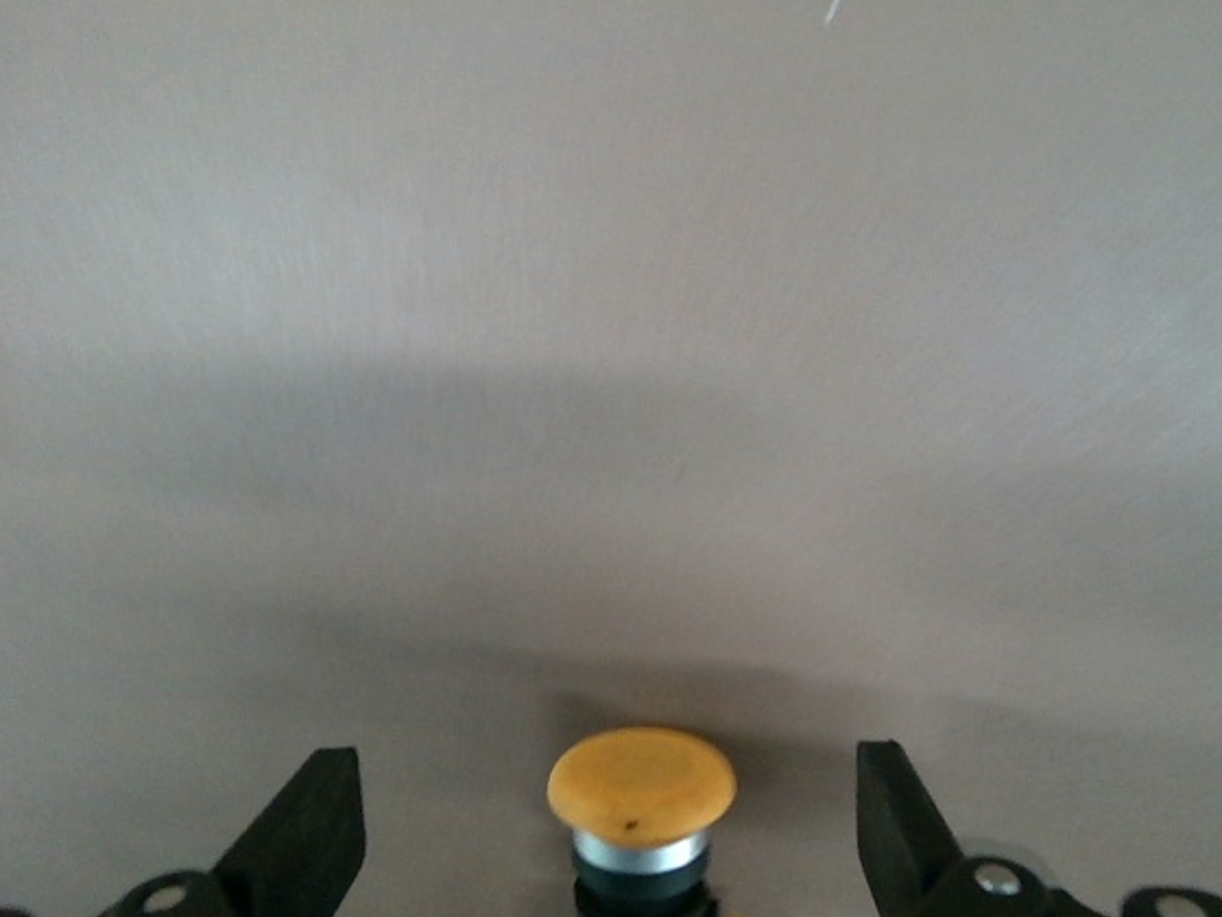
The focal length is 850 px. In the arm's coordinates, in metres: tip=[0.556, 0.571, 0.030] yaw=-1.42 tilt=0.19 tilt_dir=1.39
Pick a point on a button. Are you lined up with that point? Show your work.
Button: pixel (642, 824)
Spot straight below the gripper: (632, 721)
Gap right in the image ≈ 0.006 m
Gap up in the image ≈ -0.012 m
Image right, in the arm's axes = (cos(yaw), sin(yaw)) = (cos(-1.42), sin(-1.42)) = (0.150, -0.989)
Image up, in the arm's axes = (-sin(yaw), cos(yaw)) = (0.989, 0.150)
Move = gap right × image right + gap up × image up = 0.006 × (0.150, -0.989) + (-0.012) × (0.989, 0.150) = (-0.011, -0.008) m
Goal = tip + move = (0.556, 0.571) + (-0.011, -0.008) = (0.545, 0.563) m
Length of the move = √((-0.011)² + (-0.008)²) = 0.014 m
Lined up (within 0.02 m)? 0.014 < 0.02, so yes
